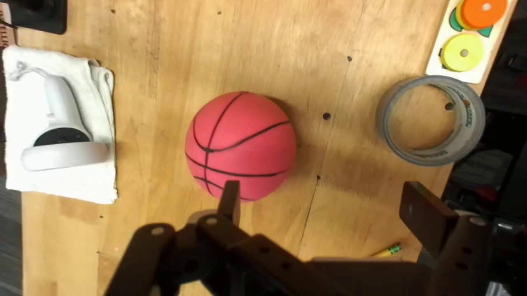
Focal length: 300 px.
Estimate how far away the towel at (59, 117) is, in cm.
44.2
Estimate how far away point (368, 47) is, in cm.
33.7
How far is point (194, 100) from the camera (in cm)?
39.2
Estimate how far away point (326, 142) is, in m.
0.368
